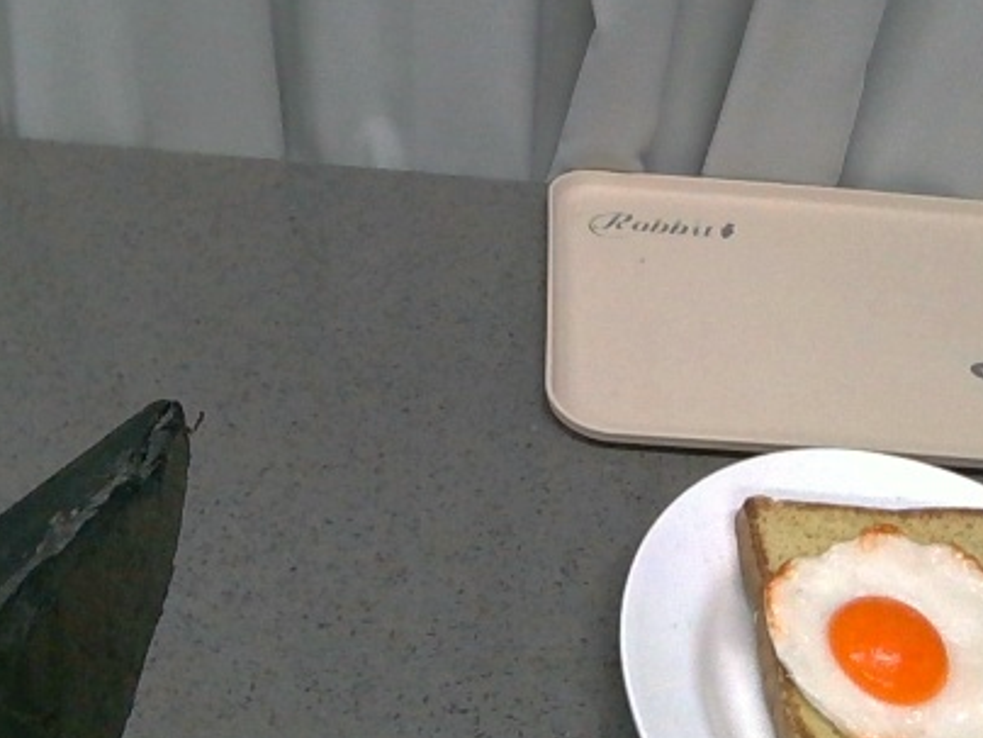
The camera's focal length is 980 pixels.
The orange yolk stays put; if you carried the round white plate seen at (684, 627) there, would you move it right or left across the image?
right
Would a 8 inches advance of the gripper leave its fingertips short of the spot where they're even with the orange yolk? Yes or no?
No.
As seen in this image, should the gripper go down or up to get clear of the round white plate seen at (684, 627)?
up
